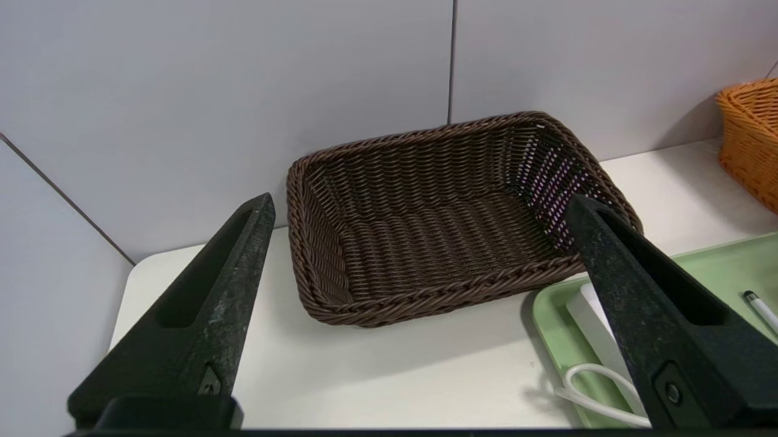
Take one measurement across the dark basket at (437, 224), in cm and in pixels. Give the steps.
Actual size ≈ 29.7 cm
Edges: (291, 250), (613, 183)
Size in the image = √((613 − 291)² + (250 − 183)²) = 329 px
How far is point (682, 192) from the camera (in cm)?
47.6
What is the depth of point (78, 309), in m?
0.383
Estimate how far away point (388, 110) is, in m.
0.399
